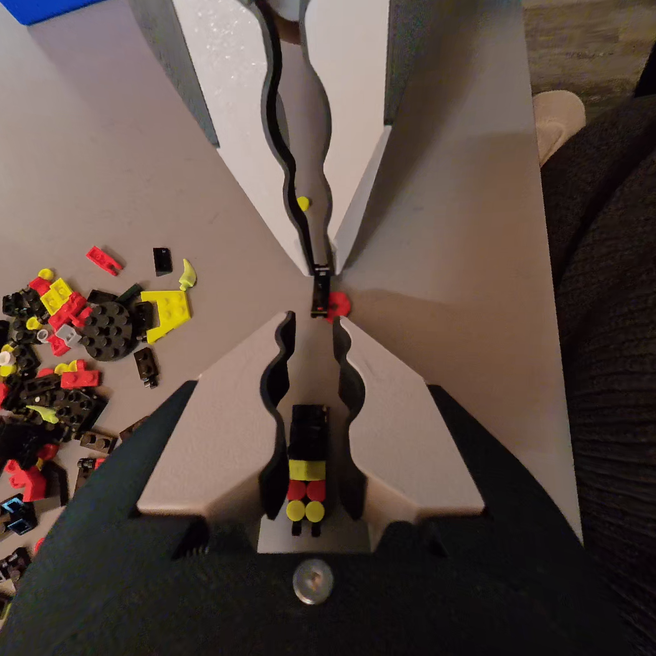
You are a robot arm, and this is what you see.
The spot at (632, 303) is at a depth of 12 cm.
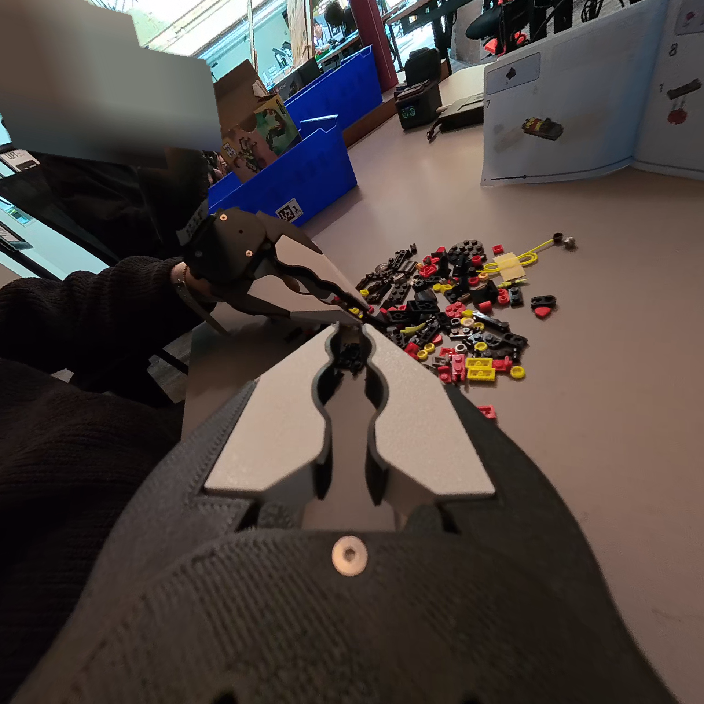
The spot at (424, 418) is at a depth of 8 cm.
